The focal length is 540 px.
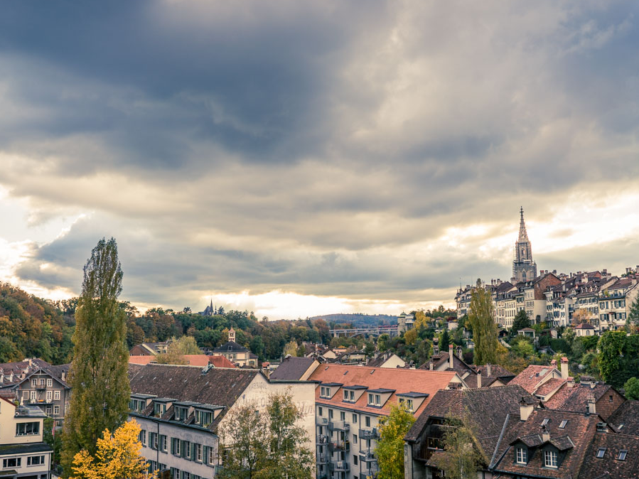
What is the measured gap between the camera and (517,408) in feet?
148

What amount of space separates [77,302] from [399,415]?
28183 mm

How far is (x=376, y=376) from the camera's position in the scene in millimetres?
61892

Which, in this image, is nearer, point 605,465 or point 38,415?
point 605,465

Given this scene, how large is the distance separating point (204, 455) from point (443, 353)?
152ft

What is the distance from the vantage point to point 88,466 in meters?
35.5

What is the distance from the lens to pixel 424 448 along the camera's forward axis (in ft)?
137

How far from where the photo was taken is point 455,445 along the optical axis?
3476 centimetres

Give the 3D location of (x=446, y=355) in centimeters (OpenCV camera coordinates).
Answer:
(1784, 1637, 7576)

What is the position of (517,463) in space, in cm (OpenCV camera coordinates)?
(1345, 1524, 3648)

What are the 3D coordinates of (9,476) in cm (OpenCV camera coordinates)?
(-2888, 2213, 4993)

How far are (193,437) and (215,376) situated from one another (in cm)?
732

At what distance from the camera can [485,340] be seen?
7857 cm

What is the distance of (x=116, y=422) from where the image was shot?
40.1 m

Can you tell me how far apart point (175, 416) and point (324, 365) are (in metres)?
30.7

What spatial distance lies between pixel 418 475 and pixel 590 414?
13506 millimetres

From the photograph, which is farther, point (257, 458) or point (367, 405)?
point (367, 405)

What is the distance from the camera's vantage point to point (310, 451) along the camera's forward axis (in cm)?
4110

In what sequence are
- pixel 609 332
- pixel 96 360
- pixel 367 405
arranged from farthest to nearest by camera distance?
pixel 609 332 → pixel 367 405 → pixel 96 360

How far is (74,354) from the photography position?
4096cm

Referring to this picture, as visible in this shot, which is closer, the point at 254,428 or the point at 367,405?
the point at 254,428

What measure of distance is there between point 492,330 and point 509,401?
3404 centimetres

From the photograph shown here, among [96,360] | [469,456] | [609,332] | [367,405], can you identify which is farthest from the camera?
[609,332]
